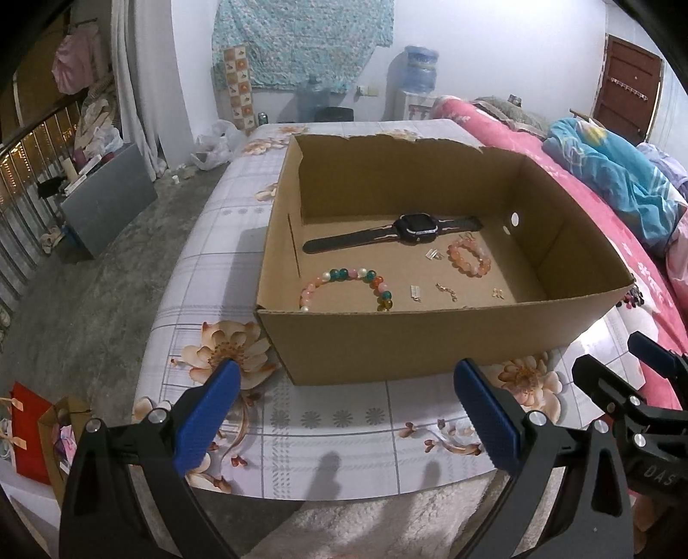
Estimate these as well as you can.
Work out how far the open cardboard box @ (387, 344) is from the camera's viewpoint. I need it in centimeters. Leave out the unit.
14.0

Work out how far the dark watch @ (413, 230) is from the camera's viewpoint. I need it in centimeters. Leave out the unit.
29.2

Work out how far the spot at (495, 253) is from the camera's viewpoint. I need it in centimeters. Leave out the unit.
28.9

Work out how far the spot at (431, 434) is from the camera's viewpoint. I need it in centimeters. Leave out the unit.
17.1

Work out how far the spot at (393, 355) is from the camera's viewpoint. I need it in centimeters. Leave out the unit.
15.4

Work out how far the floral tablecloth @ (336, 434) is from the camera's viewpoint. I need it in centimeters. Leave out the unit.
17.3

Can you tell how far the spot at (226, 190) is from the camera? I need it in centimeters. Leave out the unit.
36.8

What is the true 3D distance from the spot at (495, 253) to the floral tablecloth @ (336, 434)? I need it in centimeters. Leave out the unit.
27.2

